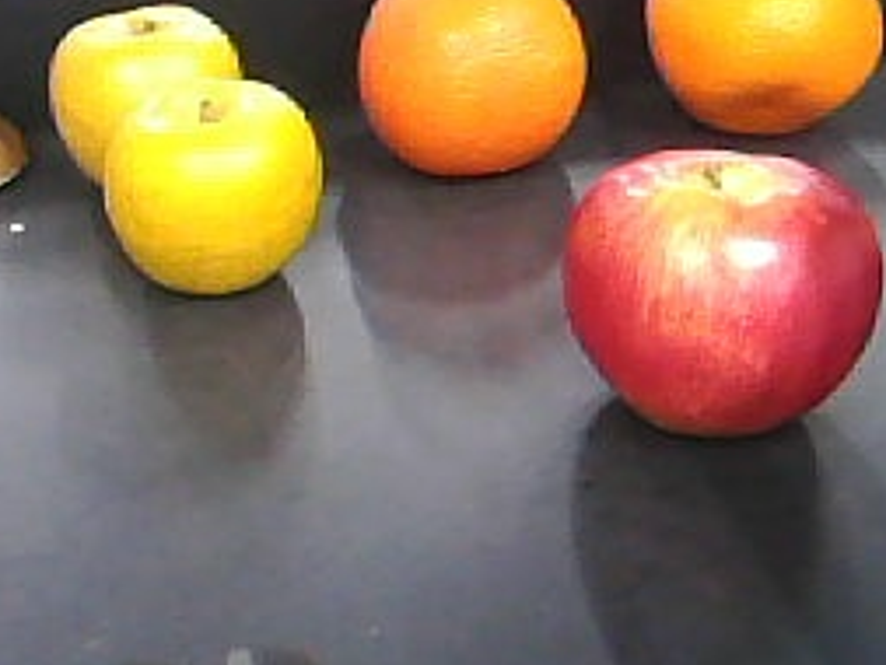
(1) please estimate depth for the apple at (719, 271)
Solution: Looks like 52.0 cm.
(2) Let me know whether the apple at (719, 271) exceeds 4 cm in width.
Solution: yes
